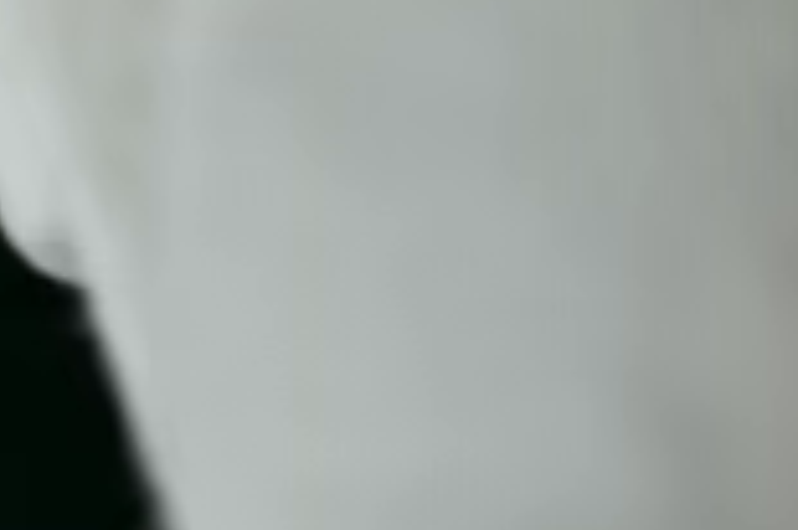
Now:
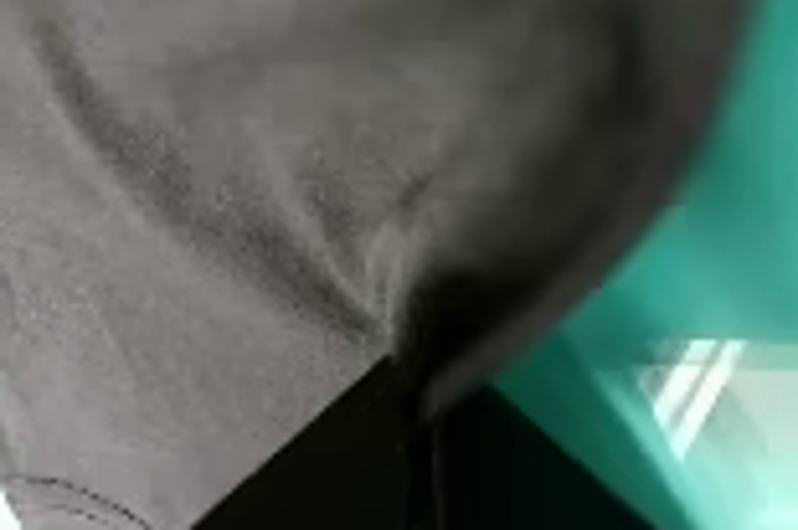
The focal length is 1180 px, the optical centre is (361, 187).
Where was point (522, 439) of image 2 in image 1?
on the gripper
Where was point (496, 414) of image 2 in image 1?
on the gripper
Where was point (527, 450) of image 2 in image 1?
on the gripper
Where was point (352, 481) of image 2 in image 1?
on the gripper
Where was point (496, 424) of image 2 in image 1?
on the gripper
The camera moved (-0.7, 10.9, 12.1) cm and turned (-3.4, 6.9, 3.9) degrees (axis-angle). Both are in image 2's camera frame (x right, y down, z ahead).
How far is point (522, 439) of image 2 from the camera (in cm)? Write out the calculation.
Match in image 1: it moves with the camera, so can't triangulate
Depth by eye ≈ 13.0 cm
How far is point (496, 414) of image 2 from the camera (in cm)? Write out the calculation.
Match in image 1: it moves with the camera, so can't triangulate
Depth by eye ≈ 13.7 cm
